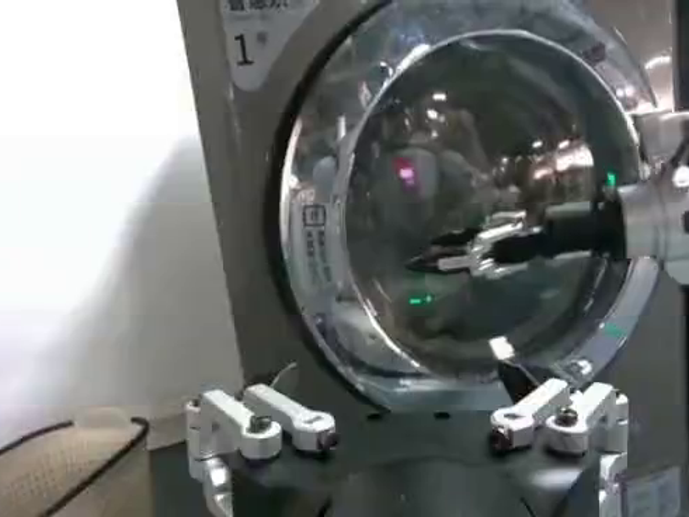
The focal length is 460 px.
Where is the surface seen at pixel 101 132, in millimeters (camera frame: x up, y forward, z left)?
(341, 1313, 656)

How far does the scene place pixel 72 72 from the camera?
1.287 meters

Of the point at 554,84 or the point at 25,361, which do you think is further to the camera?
the point at 25,361

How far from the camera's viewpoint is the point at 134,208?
134.2 centimetres

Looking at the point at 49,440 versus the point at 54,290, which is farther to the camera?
the point at 54,290

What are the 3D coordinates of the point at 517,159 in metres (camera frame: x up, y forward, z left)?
(0.133, 0.608, -0.233)

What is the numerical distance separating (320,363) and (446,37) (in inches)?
16.21

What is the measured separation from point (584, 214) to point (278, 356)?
38.8 centimetres

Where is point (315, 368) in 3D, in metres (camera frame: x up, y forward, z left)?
(-0.138, 0.584, 0.036)

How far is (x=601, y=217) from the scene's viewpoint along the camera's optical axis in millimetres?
398

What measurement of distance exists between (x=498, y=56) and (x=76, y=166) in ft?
3.833

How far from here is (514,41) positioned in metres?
0.555

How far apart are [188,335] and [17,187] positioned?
1.901 feet

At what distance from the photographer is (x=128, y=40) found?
4.324 ft

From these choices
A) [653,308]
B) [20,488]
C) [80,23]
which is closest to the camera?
[653,308]

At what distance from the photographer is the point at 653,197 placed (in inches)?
14.55

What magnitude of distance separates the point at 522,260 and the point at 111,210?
1.222m

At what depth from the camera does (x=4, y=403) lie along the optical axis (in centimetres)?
128.2

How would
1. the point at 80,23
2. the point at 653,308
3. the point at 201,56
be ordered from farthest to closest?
the point at 80,23, the point at 653,308, the point at 201,56

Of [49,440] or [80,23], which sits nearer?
[49,440]

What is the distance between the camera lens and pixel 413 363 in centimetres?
56.2

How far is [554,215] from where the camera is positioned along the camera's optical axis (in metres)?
0.413

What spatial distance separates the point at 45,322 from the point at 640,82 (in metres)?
1.448
